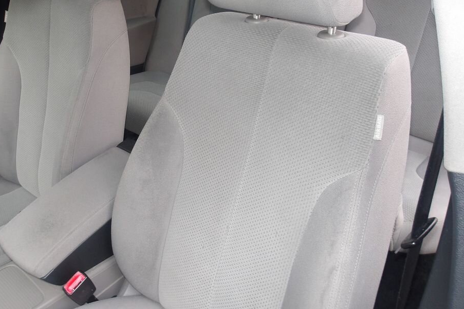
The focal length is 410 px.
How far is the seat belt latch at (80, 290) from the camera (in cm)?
88.2
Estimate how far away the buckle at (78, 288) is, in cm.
88.2
